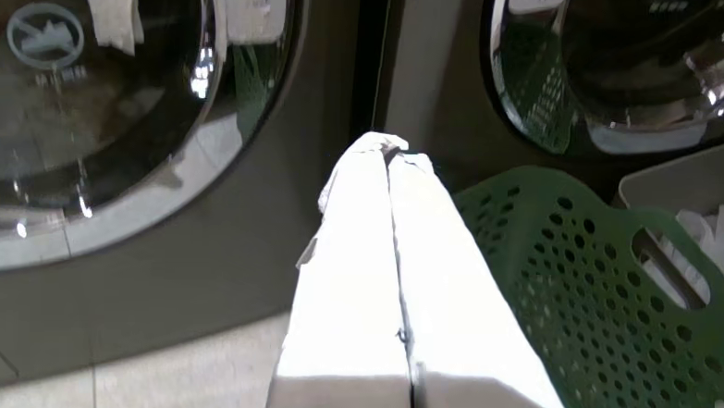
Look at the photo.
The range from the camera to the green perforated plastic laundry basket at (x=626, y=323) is 71 cm.
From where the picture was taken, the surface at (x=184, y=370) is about 84 cm away.
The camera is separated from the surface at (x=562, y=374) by 84 cm.
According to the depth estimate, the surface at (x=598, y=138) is 69 cm from the camera.
